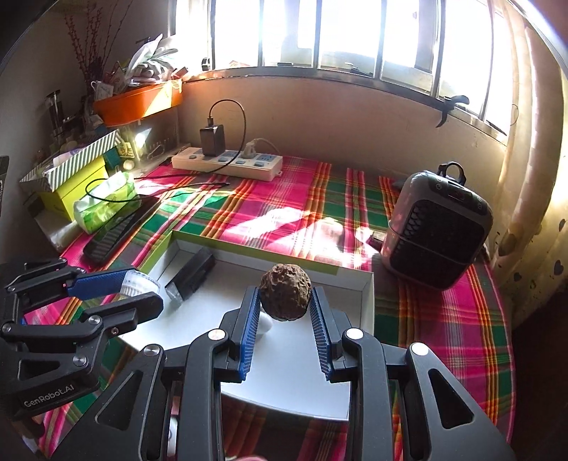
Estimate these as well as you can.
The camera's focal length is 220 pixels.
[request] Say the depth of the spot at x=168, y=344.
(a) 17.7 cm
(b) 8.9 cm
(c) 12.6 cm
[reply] a
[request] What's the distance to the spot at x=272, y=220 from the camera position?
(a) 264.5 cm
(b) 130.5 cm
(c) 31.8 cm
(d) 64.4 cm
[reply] c
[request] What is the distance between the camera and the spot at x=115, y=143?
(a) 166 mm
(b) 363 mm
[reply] b
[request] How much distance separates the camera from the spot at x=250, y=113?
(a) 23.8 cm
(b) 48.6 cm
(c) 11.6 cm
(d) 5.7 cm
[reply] b
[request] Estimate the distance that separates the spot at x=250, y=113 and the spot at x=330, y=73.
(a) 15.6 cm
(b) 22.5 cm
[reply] b
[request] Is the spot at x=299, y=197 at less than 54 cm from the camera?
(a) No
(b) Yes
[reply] b
